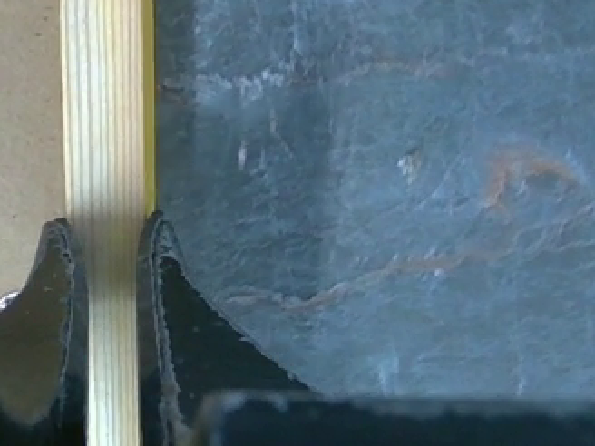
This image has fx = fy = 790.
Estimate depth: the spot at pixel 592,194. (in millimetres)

about 169 mm

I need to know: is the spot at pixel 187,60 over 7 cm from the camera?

yes

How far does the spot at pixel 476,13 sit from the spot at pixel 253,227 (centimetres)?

about 6.0 cm

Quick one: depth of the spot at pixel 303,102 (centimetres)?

about 15.9 cm

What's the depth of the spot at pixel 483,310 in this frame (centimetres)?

about 17.4 cm

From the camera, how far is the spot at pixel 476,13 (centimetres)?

about 15.8 cm

